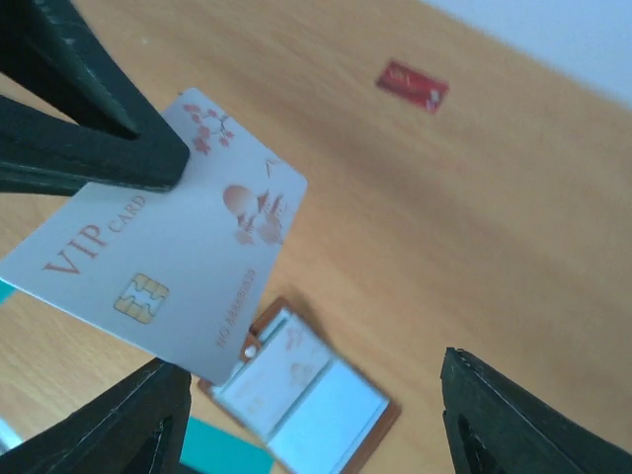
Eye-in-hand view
[request] Moving at the same steady speed straight from the camera, which could the gripper reach last, the teal card at (x=211, y=451) or the thin card at (x=165, y=271)?
[reply] the teal card
[request] If you cropped rows off the bottom of the photo one at a time, which of the teal card at (x=211, y=451) or the thin card at (x=165, y=271) would disappear first?
[reply] the teal card
